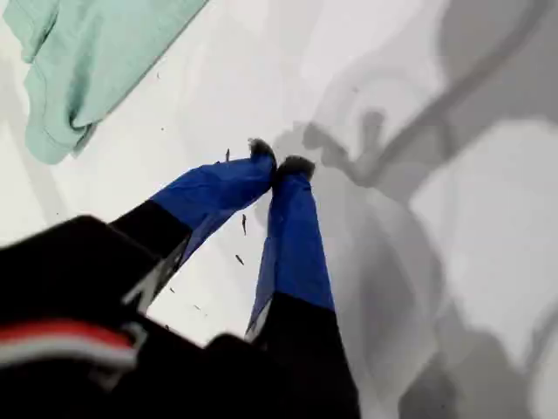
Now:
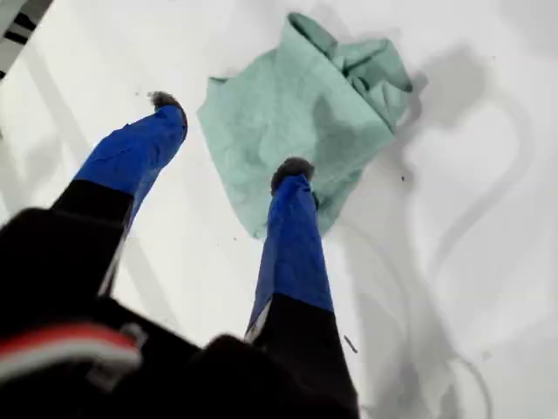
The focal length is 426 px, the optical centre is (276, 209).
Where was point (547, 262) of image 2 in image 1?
out of view
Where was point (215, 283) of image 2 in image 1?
[89, 170]
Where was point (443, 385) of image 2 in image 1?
[420, 299]
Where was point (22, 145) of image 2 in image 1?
out of view
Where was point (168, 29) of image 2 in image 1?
out of view
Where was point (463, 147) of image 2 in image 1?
out of view
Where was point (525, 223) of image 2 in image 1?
out of view
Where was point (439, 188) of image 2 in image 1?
out of view
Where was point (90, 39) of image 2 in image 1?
out of view
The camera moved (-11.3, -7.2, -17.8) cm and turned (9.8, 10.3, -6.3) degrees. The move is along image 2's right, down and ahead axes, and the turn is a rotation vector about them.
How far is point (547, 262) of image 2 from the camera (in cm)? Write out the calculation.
Same point in image 1: out of view, so can't triangulate
Depth by eye ≈ 31.8 cm
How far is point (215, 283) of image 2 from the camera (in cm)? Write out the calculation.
Same point in image 1: (89, 170)
Lens distortion: small
With the camera's turn undone = (89, 170) rotated by (-9.8, -10.3, 6.3) degrees = (-8, 216)
Parallax in x = -8 - 215 = -223 px
Pixels from centre = -8 - 276 = -284 px
Depth = (focal length · move right - pixels from centre · move ahead) / parallax = (426 · (-11.3) - (-284) · (-17.8)) / (-223) = (-4813.8 - 5055.2) / (-223) = -9869 / (-223) = 44.3 cm
